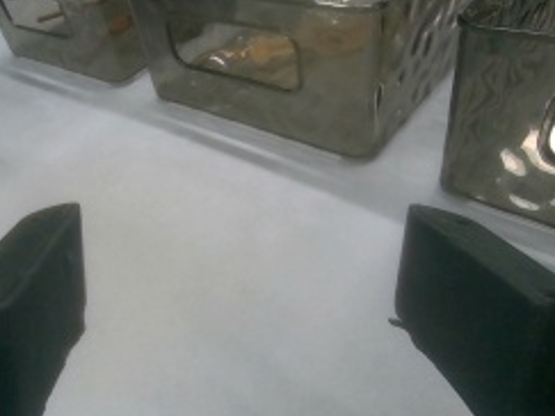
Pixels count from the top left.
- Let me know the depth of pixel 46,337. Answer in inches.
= 2.9
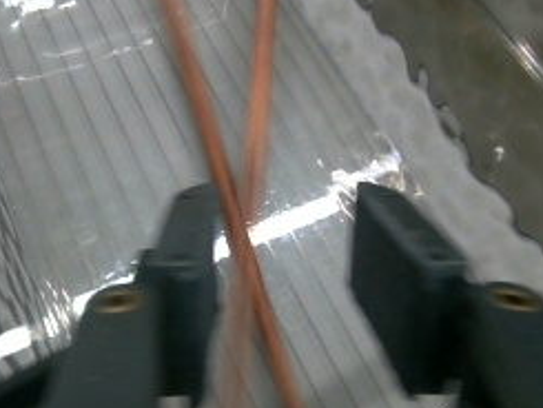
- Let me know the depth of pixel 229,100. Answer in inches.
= 7.9
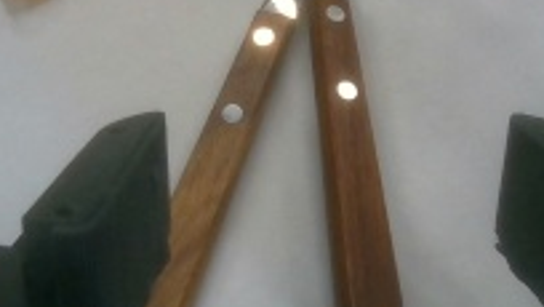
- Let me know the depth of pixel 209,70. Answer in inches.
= 7.3
